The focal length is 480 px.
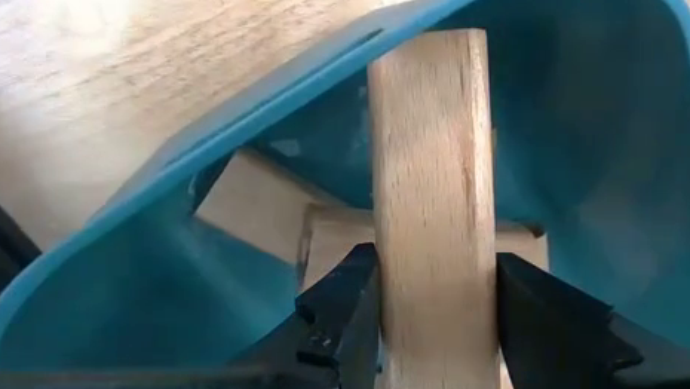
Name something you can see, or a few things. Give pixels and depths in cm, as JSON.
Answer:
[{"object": "teal tray", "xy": [628, 143], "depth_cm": 11.2}, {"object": "tan block", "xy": [432, 202], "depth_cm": 9.3}]

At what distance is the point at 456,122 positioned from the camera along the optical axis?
9.1cm

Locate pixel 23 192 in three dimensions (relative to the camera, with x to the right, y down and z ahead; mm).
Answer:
(-91, -1, 146)

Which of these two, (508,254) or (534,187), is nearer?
(508,254)

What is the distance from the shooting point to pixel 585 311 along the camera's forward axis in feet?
0.234

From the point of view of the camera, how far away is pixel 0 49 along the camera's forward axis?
0.423 feet

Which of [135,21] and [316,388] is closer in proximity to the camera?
[316,388]

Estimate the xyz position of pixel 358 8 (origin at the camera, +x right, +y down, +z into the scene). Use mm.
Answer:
(4, -55, 142)

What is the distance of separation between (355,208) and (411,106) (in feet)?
0.268

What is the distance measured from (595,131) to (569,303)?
2.54 inches

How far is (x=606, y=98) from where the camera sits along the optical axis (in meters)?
0.109

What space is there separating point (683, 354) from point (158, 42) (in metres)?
0.137

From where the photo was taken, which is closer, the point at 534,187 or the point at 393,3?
the point at 393,3

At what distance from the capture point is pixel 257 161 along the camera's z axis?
0.514ft

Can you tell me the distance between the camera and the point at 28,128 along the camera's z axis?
13.8 centimetres

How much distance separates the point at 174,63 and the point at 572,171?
120 mm

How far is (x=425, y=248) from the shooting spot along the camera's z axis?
9.4 cm

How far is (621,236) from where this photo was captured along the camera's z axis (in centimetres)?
13.4
